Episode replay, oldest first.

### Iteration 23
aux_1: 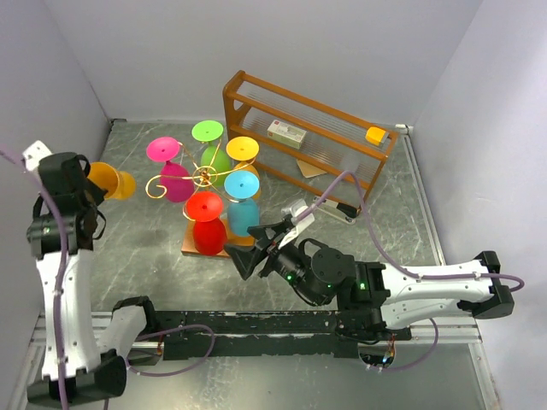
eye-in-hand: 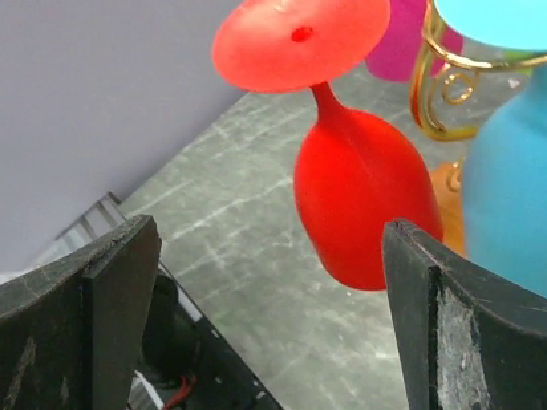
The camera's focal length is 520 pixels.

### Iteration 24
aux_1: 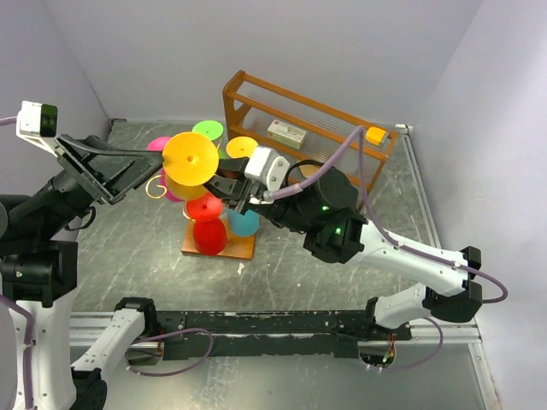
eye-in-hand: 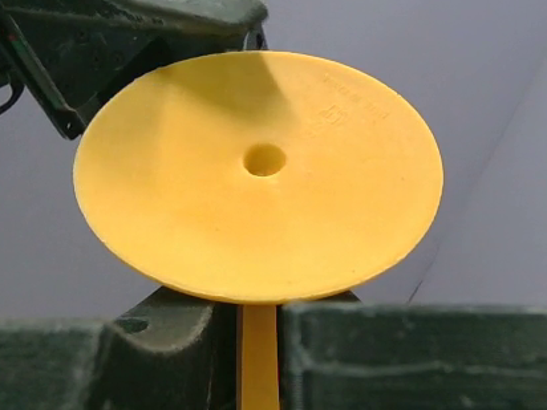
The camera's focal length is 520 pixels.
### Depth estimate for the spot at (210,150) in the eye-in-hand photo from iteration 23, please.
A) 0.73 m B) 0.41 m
A) 0.73 m

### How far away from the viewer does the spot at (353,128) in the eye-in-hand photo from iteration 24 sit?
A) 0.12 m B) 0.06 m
A) 0.12 m

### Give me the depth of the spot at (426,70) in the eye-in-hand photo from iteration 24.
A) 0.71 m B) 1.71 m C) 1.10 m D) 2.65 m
A) 0.71 m

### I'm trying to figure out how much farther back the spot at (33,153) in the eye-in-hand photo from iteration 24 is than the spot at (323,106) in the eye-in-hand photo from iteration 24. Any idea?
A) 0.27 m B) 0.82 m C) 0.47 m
C) 0.47 m

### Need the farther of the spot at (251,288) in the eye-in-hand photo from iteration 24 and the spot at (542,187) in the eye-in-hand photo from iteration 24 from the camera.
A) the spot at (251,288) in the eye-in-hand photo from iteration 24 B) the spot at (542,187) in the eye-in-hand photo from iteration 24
B) the spot at (542,187) in the eye-in-hand photo from iteration 24

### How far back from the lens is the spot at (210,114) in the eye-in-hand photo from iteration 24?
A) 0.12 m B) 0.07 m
A) 0.12 m

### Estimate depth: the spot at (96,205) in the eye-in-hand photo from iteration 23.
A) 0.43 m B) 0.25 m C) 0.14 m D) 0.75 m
D) 0.75 m

